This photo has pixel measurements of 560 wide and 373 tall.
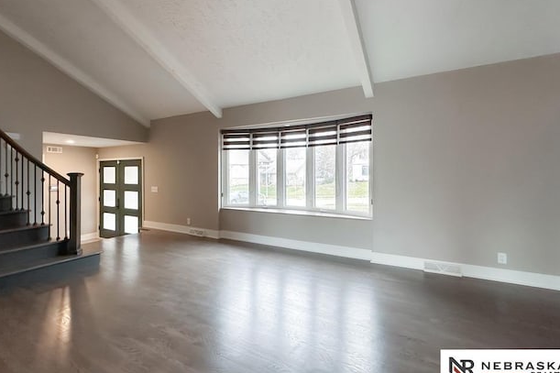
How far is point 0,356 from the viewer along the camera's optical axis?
2.05 meters

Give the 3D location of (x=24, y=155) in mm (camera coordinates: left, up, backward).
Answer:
(3317, 402, -3810)

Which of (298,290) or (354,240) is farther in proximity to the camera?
(354,240)

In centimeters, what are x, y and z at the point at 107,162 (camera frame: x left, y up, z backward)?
(458, 63, -778)

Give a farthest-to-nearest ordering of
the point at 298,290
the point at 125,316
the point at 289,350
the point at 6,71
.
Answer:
the point at 6,71
the point at 298,290
the point at 125,316
the point at 289,350

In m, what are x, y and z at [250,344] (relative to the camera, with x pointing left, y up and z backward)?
(0.22, -1.21, -2.23)

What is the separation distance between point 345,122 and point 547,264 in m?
3.16

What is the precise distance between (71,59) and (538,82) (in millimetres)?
7013

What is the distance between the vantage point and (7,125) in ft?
15.6

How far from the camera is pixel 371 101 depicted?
431cm

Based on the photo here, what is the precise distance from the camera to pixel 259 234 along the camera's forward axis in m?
5.56

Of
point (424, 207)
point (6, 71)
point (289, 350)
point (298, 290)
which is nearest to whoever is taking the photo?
point (289, 350)

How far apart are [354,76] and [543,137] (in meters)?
2.37

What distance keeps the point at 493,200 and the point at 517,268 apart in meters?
0.84

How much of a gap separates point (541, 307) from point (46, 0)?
277 inches

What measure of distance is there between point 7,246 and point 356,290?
4234 mm

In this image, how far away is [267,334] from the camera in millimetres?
2366

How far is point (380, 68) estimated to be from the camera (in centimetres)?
396

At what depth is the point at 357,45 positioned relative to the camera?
3.47m

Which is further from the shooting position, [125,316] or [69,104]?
[69,104]

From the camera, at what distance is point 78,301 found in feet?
9.60

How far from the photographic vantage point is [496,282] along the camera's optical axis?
11.4ft

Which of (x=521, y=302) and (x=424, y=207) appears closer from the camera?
(x=521, y=302)
